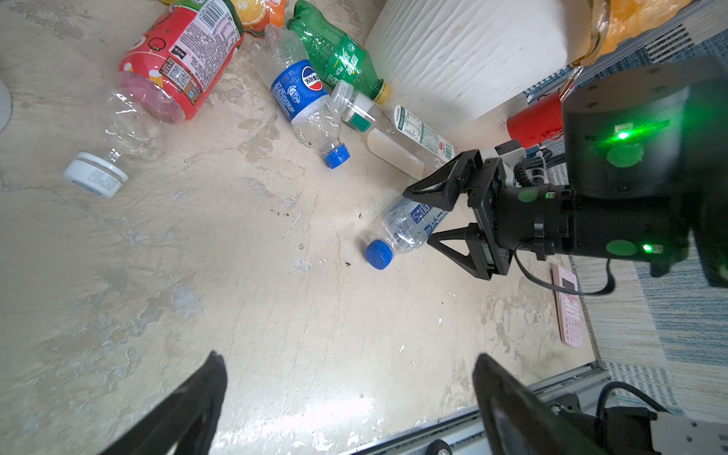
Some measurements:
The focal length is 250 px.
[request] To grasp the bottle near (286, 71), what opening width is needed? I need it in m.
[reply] 0.054
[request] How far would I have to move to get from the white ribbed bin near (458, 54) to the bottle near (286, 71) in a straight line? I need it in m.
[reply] 0.206
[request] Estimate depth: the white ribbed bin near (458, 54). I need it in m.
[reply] 0.307
